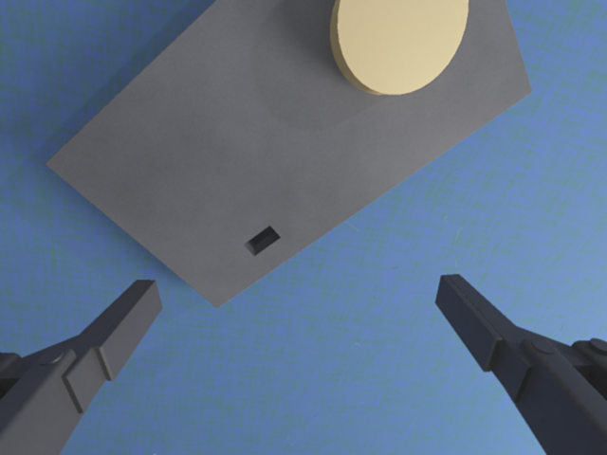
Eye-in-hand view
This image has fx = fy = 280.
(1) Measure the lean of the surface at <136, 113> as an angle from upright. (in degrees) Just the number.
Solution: 90
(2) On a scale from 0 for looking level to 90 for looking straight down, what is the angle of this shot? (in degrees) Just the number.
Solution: 64
